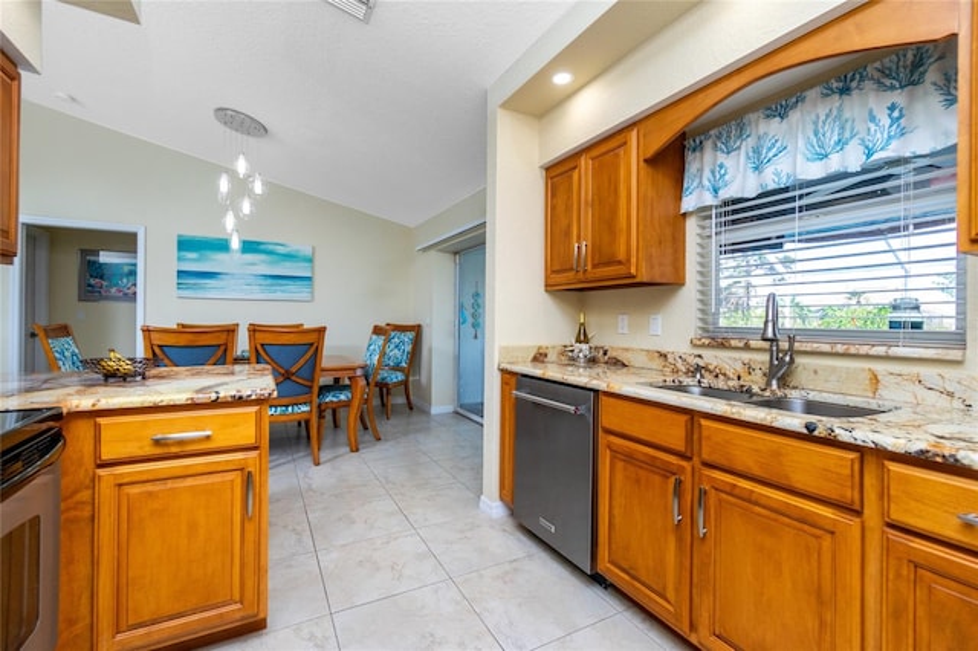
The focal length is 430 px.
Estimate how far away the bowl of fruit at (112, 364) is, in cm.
161.0
